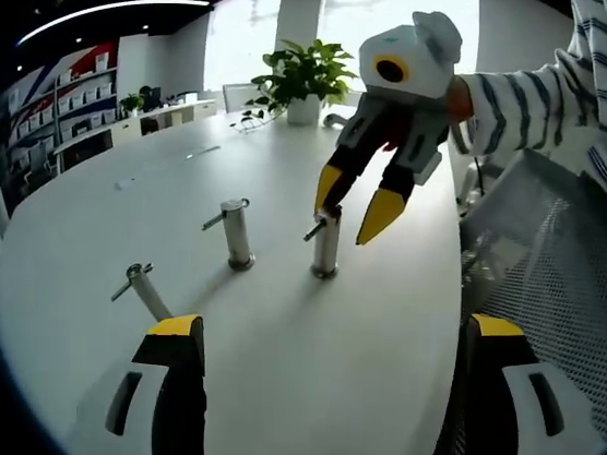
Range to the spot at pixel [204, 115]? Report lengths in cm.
269.0
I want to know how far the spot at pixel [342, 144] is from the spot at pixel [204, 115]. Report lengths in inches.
126.6
